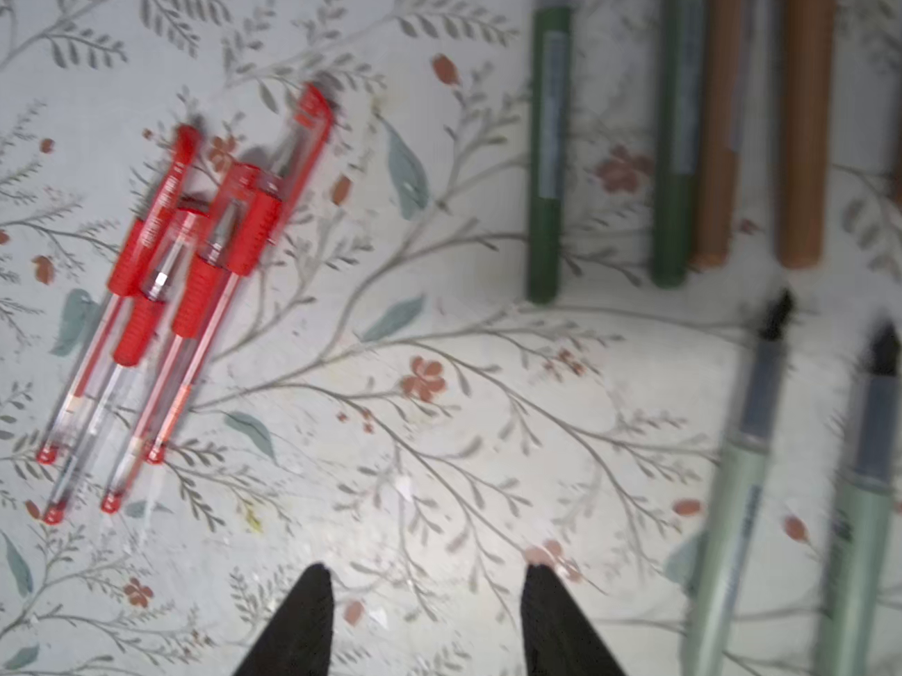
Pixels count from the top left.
[request] Is the arm lined up on the red grip seen at <146, 310>, give or take 45 mm?
[reply] no
[request] side-to-side offset of the slim pale green pen seen at <743, 458> from fingertips
No need to be exact.
[reply] right: 90 mm
[request] Depth reading at the slim pale green pen seen at <743, 458>? No need to be exact.
[reply] 137 mm
[request] What's the forward offset of the red grip seen at <146, 310> from the fingertips along the tool axis? No need to be exact.
[reply] 98 mm
